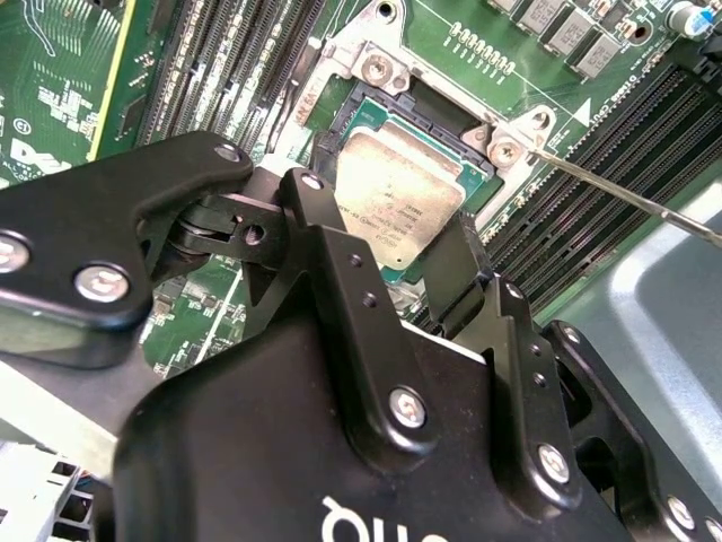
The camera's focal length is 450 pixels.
(1) Find the distance between the spot at (627,363) and the camera. Give it in cm.
Solution: The spot at (627,363) sits about 14.8cm away.
(2) Camera-to-spot at (640,26) range, in cm?
Solution: It's about 12.0cm away.
(3) Give the 3D distance separating the spot at (287,486) and the spot at (627,363). Give it in cm.
Solution: That's roughly 13.6cm.
(4) What's the depth of the spot at (392,151) in this frame, in cm?
Solution: Depth: 13.4cm.
(5) So how far away from us is the spot at (564,517) in this picture, in cm?
Solution: Roughly 7.3cm from the viewpoint.
(6) Of the two, the spot at (287,486) and the spot at (600,115), which is closest to the camera?
Solution: The spot at (287,486).
